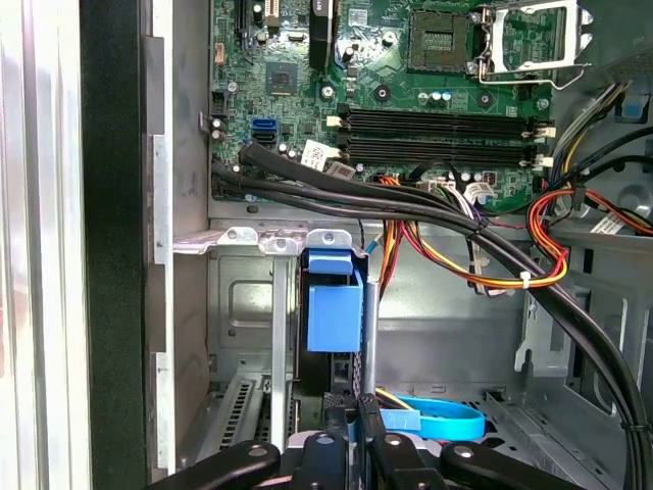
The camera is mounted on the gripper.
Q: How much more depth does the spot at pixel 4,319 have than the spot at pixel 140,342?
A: 6.6 in
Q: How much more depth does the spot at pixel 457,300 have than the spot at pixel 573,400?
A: 2.4 in
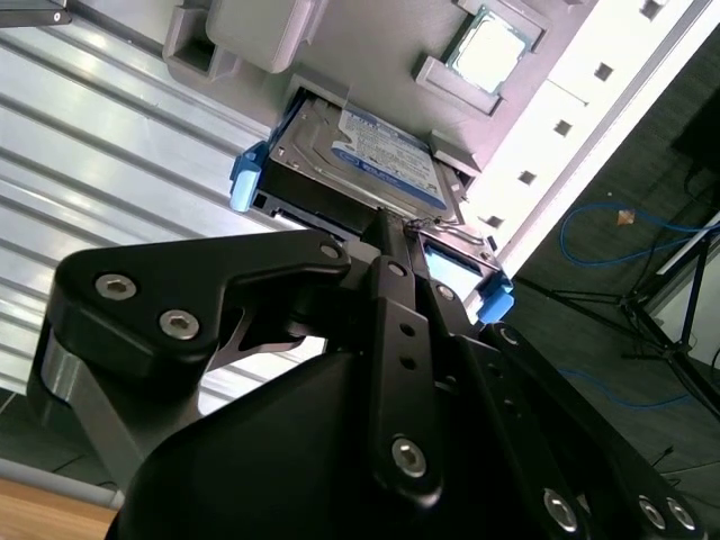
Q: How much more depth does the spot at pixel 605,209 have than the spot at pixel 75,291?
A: 43.1 in
